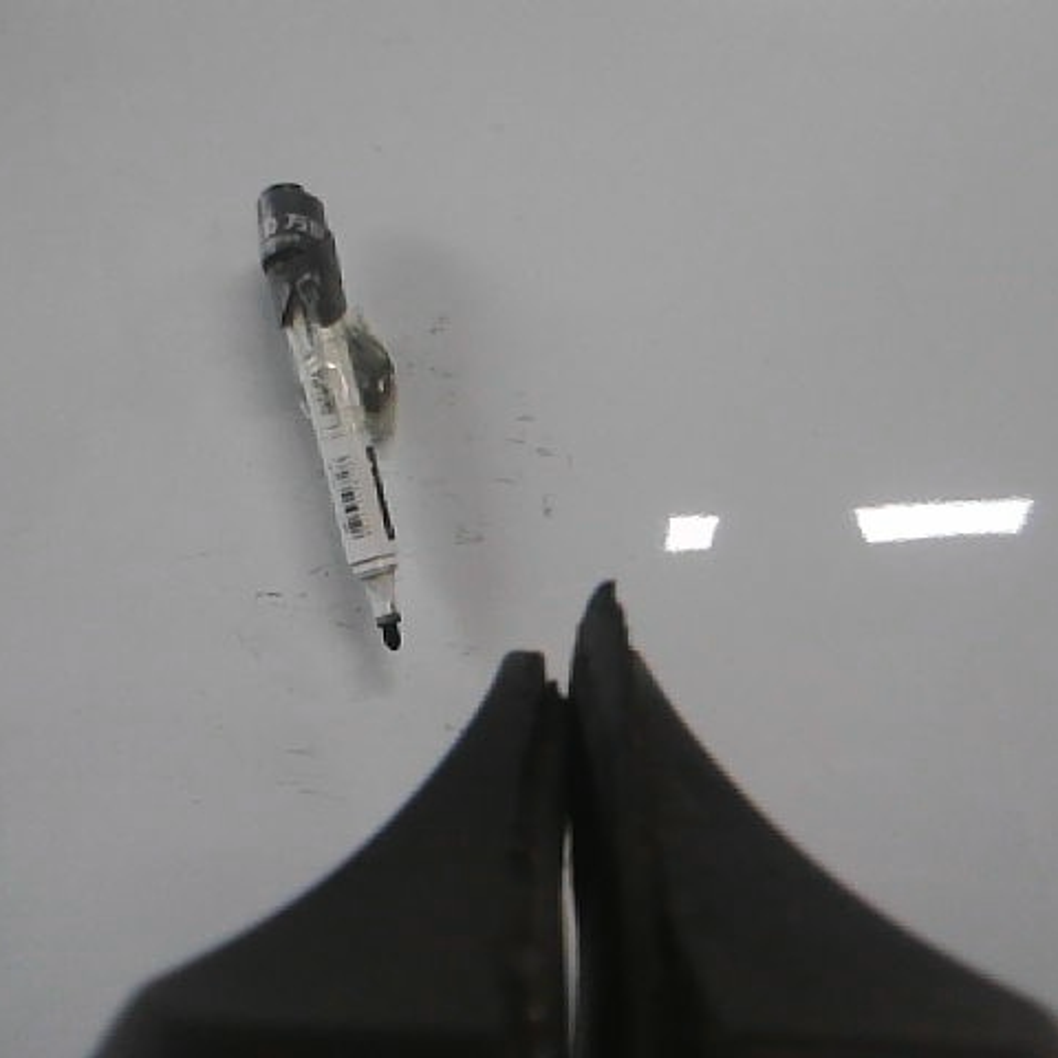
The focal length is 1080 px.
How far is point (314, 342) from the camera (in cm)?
31.3
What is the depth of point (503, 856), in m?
0.075
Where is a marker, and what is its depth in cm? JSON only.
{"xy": [333, 342], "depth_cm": 31.5}
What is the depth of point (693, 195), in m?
0.344
